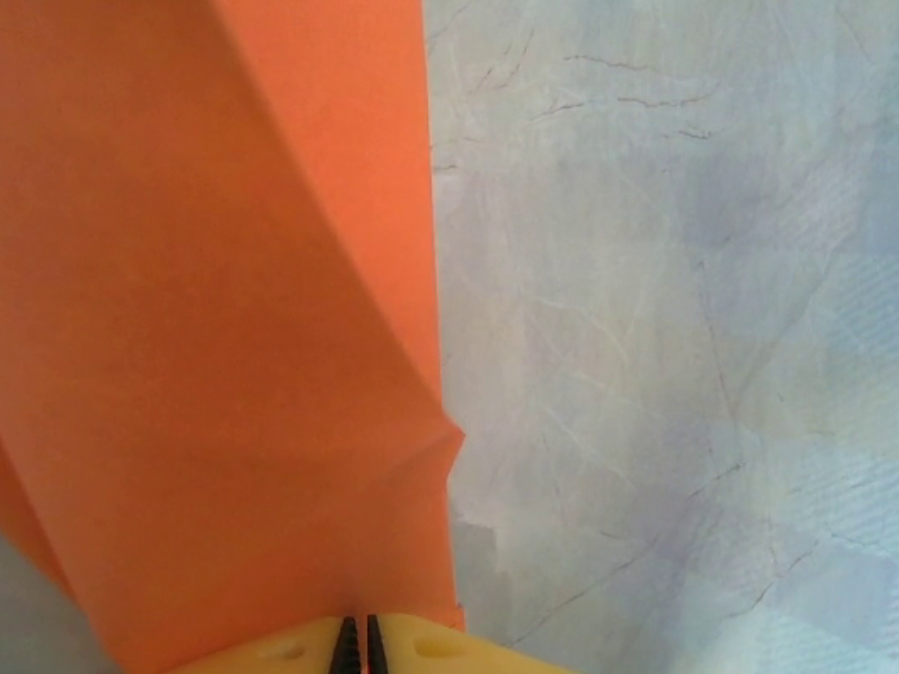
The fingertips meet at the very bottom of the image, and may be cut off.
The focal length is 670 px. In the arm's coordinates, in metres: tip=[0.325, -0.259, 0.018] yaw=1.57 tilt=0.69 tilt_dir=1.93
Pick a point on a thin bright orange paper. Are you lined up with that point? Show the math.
Thin bright orange paper: at (129, 273)
Where the gripper would land if it went straight down: (352, 643)
Offset right in the picture ≈ -0.028 m
Offset up in the picture ≈ 0.053 m
Picture right, in the arm's axes = (cos(yaw), sin(yaw)) = (cos(1.57), sin(1.57)) = (0.001, 1.000)
Picture up, in the arm's axes = (-sin(yaw), cos(yaw)) = (-1.000, 0.001)
Move = offset right × picture right + offset up × picture up = -0.028 × (0.001, 1.000) + 0.053 × (-1.000, 0.001) = (-0.053, -0.028) m
Target = tip + move = (0.325, -0.259) + (-0.053, -0.028) = (0.272, -0.287) m
Distance to move = √((-0.053)² + (-0.028)²) = 0.060 m
Lined up (within 0.02 m)? 0.060 ≥ 0.02, so no
